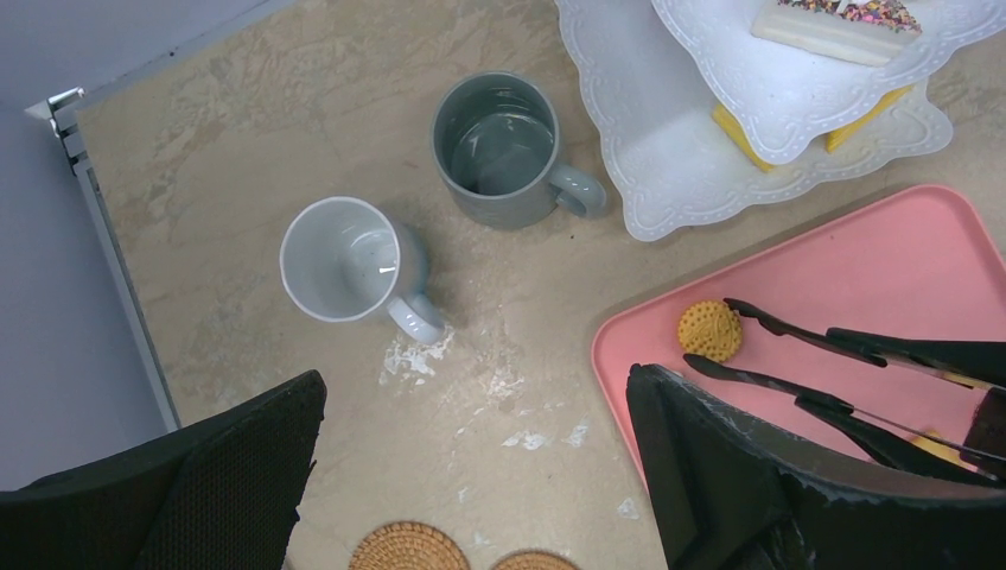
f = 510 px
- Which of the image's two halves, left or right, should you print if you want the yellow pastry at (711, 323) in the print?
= right
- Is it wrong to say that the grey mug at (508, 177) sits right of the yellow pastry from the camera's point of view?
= yes
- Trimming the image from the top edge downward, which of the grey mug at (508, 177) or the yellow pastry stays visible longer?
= the yellow pastry
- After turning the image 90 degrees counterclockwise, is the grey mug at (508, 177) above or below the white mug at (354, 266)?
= above
